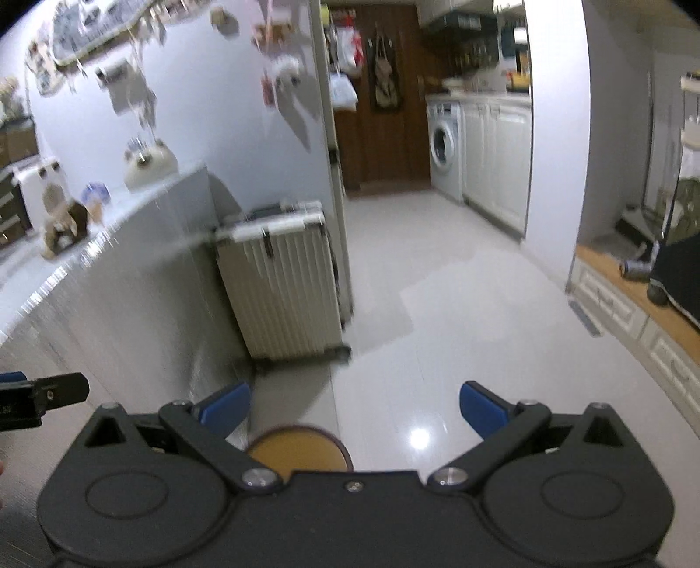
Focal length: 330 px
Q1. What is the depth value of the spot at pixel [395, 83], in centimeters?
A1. ~254.5 centimeters.

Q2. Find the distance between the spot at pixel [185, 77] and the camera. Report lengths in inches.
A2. ~29.8 inches.

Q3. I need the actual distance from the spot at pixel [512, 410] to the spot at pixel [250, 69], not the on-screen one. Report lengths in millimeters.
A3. ~1112 millimeters.

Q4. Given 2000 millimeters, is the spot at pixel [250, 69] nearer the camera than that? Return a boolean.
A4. True

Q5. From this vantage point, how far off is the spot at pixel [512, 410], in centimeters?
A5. ~9.0 centimeters.

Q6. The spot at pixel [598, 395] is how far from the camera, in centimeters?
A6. ~87.2 centimeters.

